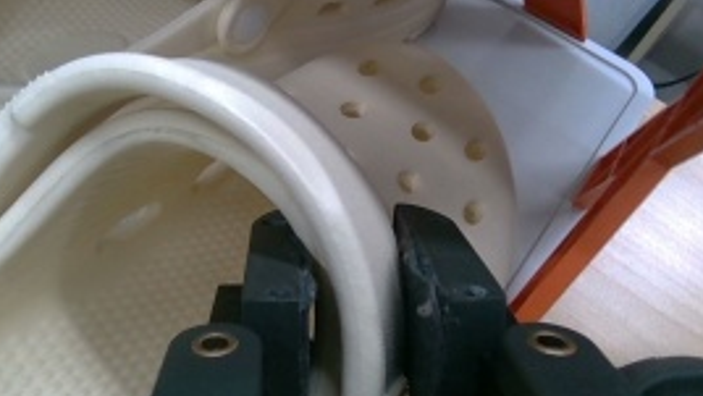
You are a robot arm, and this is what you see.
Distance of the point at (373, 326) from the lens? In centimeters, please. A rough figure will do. The depth is 8 cm.
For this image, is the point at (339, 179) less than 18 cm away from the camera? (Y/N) Y.
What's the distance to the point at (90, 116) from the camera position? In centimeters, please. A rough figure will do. Close to 11 cm.
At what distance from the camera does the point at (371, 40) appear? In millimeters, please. I'd estimate 268 mm.
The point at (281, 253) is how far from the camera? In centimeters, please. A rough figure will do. Somewhere near 9 cm.
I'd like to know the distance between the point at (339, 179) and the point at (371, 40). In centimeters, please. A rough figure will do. Around 19 cm.
